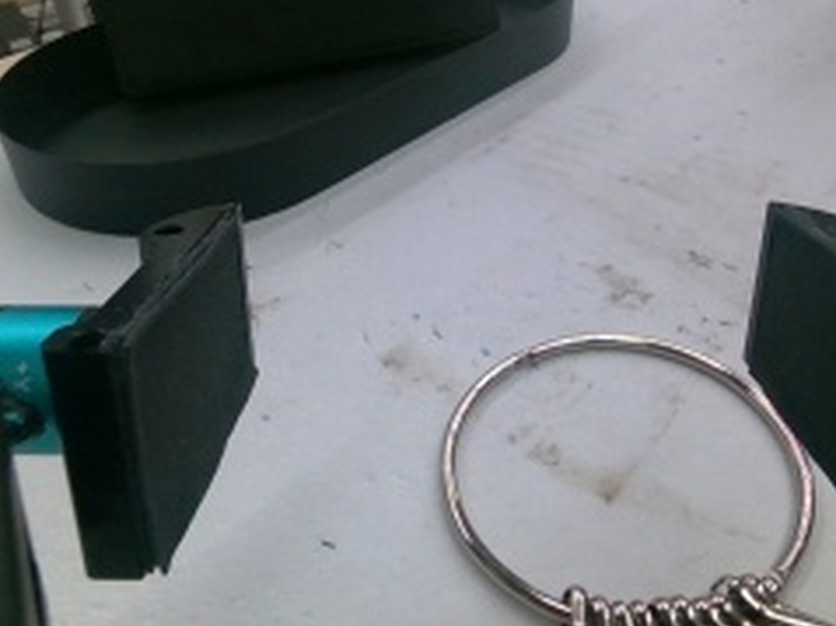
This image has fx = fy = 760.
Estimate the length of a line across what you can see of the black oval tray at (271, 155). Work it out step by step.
True size ≈ 25.3 cm
Edge pixels: (8, 160), (567, 35)
Apparent size = √((567 − 8)² + (160 − 35)²) = 573 px
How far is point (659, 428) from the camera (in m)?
0.195
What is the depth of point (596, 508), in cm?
17.7
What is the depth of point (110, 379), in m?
0.070
